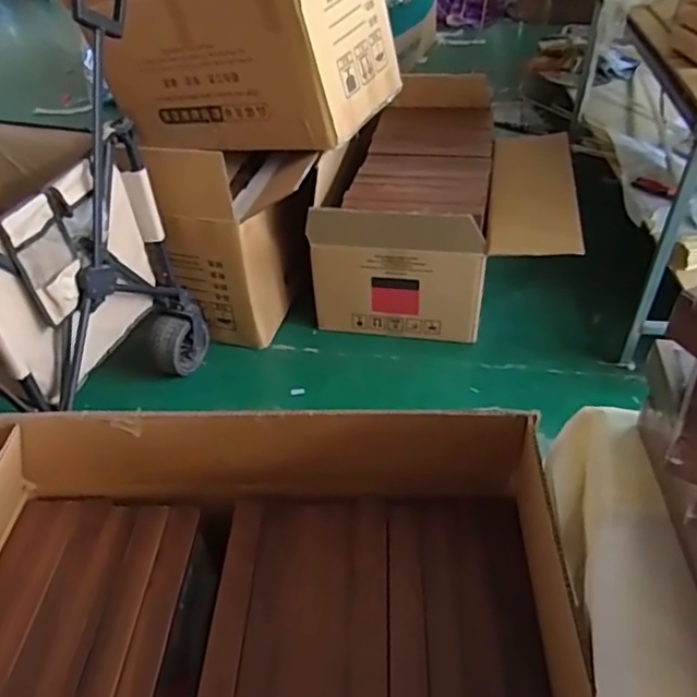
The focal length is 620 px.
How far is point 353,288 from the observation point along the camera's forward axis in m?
1.669

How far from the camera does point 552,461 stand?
2.428 feet

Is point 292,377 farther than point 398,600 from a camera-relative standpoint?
Yes

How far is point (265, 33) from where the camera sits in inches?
53.54

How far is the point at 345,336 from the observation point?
1.798m

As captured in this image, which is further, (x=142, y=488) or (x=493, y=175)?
(x=493, y=175)

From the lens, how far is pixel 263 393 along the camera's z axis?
1664mm

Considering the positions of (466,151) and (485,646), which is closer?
(485,646)

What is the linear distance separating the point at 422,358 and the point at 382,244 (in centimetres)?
35.1

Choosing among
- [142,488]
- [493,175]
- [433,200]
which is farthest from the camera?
[493,175]

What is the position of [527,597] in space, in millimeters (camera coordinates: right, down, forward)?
(220, 307, 774)

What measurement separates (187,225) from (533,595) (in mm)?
1150

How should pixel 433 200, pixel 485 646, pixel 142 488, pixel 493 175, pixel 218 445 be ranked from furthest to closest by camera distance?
pixel 493 175 > pixel 433 200 > pixel 142 488 > pixel 218 445 > pixel 485 646

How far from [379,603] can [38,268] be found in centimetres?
87.8

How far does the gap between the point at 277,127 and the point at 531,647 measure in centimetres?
125.6

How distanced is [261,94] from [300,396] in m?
0.766

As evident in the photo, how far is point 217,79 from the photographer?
4.967 ft

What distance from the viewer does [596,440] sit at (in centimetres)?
66.7

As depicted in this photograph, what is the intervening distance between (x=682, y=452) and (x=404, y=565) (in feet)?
1.526

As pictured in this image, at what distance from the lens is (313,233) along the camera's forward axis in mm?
1529

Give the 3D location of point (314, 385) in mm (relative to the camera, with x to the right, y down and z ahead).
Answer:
(-92, 99, 1657)

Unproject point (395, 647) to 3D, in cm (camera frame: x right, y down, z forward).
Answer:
(5.6, 36.0, 75.2)

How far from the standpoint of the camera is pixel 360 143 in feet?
6.126
